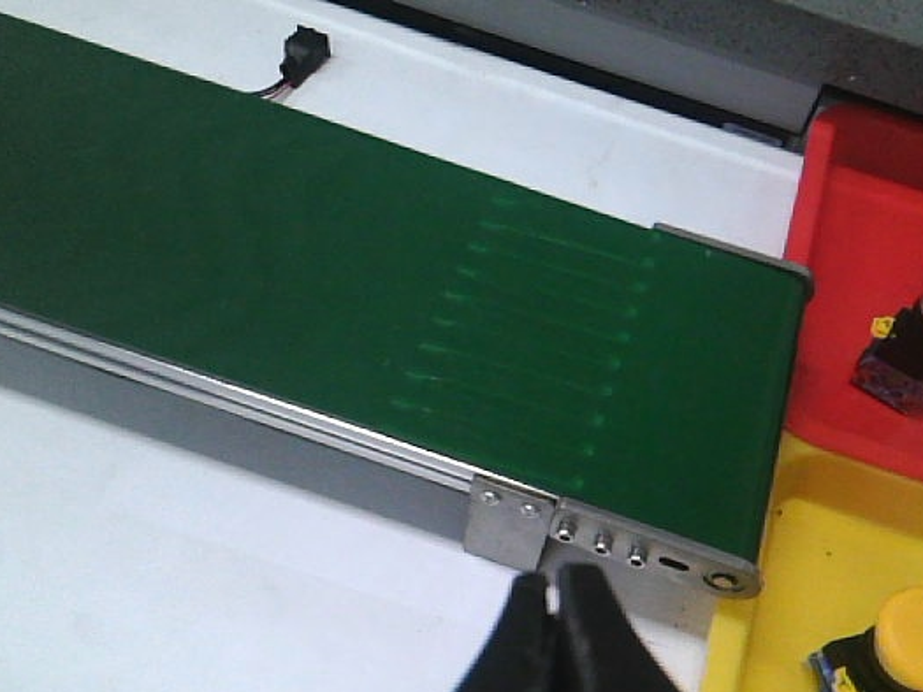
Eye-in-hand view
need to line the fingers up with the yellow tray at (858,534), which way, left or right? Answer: Right
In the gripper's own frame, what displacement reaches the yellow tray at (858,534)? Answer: Right 13.8 cm, down 12.9 cm and forward 25.9 cm
